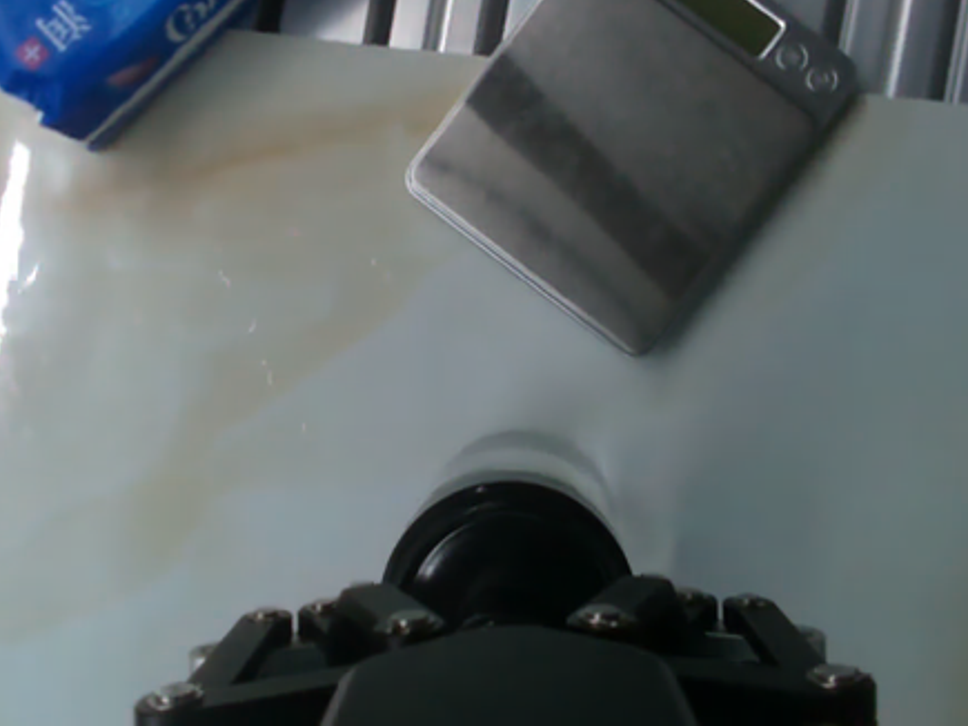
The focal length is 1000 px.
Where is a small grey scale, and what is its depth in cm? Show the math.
Position in the image: (646, 112)
Opposite edges: (510, 35), (757, 222)
Size in pixels = sqrt((757 - 510)^2 + (222 - 35)^2) = 310 px
Actual size ≈ 10.5 cm
Depth = focal length * actual size / size in pixels = 1000 * 10.5 / 310 = 33.9 cm
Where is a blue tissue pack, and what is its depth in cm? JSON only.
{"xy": [83, 5], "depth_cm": 31.7}
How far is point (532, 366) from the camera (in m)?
0.354
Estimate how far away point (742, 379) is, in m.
0.351
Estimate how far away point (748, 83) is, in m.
0.339
